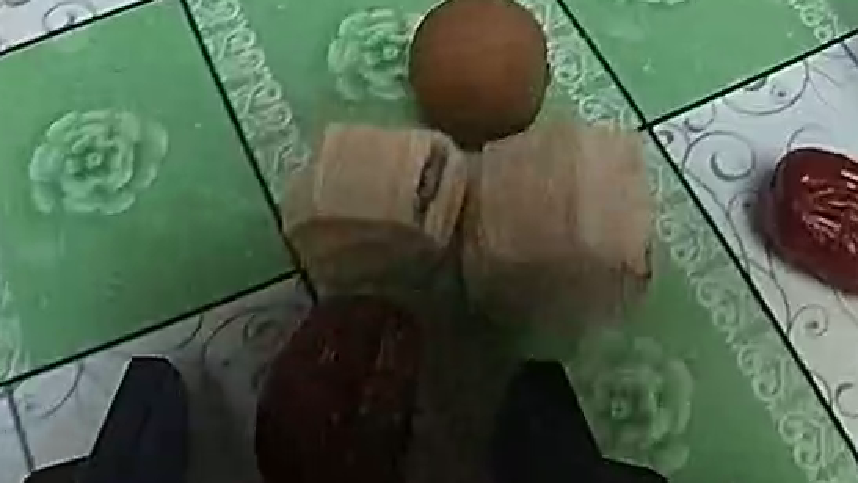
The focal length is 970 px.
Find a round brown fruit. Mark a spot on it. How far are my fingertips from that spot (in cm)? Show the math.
Where the fingertips would meet: at (344, 387), depth: about 13.1 cm
Round brown fruit: at (476, 55), depth: about 13.3 cm
Ahead = object depth - fingertip depth = 13.3 - 13.1 = 0.2 cm
Right of the fingertips: about 1.8 cm
Down from the fingertips: about -4.6 cm
Straight-line distance = sqrt(ahead^2 + right^2 + down^2) = sqrt(0.2^2 + 1.8^2 + (-4.6)^2) = 4.9 cm
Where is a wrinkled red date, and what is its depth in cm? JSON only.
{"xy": [832, 217], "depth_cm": 12.4}
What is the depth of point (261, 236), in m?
0.14
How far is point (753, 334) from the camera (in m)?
0.13
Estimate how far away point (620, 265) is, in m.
0.11
